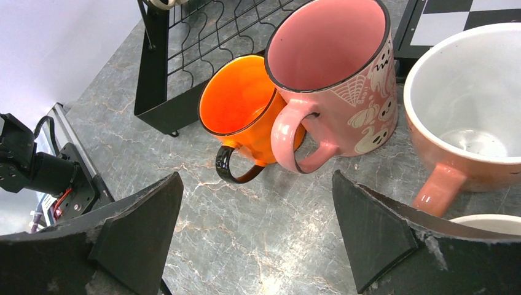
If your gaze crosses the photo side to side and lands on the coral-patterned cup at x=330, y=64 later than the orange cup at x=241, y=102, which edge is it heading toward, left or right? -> right
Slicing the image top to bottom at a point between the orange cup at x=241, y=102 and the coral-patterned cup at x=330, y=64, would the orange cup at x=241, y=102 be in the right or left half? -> left
